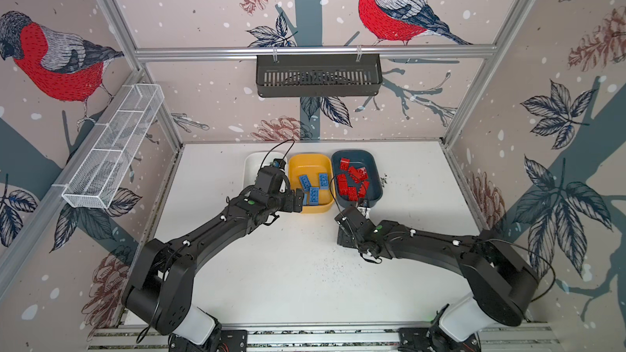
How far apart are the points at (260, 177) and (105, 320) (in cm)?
63.9
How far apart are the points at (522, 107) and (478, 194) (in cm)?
36.9
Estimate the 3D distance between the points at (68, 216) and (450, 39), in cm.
122.6
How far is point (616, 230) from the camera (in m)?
0.591
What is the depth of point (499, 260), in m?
0.498
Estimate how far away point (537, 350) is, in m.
0.743
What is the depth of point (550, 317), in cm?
78.4
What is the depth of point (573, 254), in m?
0.689
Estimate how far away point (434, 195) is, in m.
1.057
